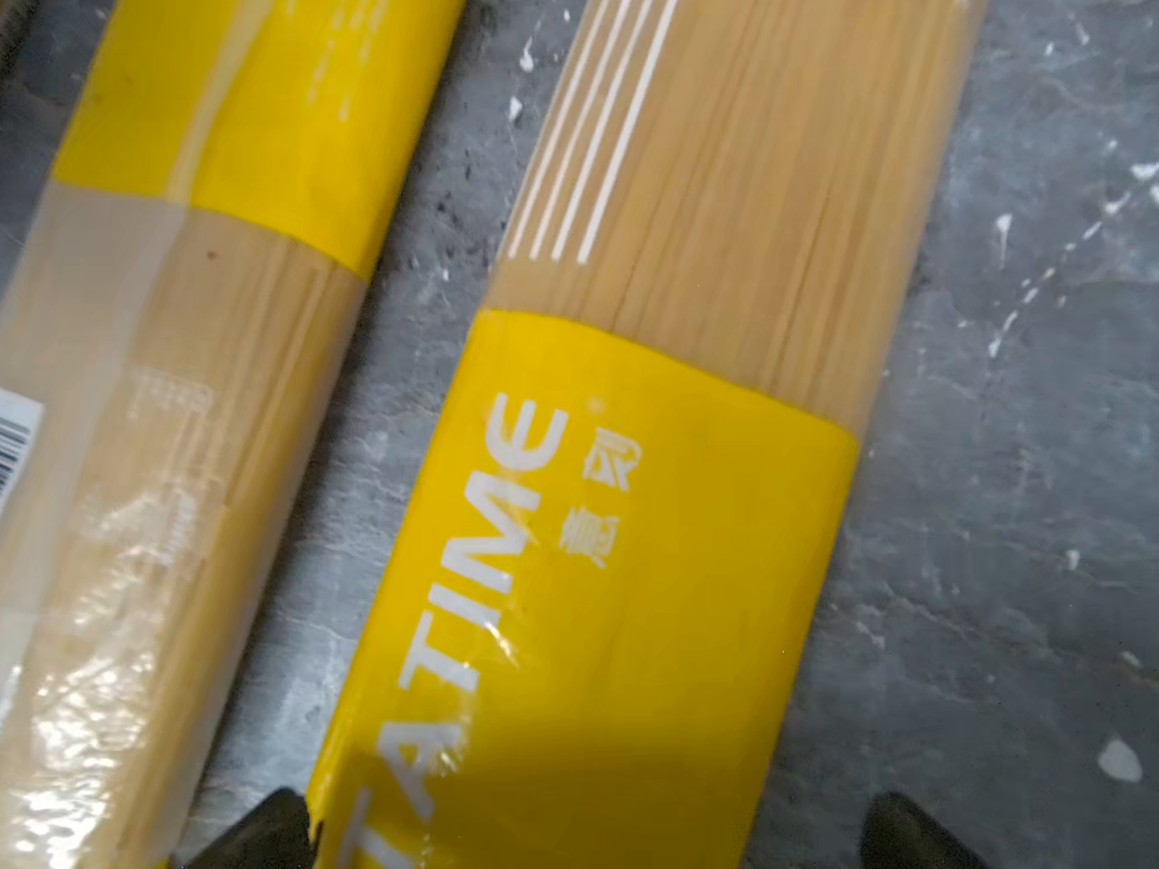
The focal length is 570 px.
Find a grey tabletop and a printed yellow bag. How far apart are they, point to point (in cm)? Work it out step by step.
Grey tabletop: pixel (1129, 512), depth ≈ 11.6 cm
Printed yellow bag: pixel (604, 600), depth ≈ 9.7 cm
Difference across the image ≈ 10.9 cm
Depth difference = 11.6 - 9.7 = 1.9 cm
Distance = √(difference across the image² + depth difference²) = √(10.9² + 1.9²) = 11.1 cm
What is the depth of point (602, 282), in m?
0.11
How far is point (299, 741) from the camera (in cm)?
12.8
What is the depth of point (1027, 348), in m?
0.12
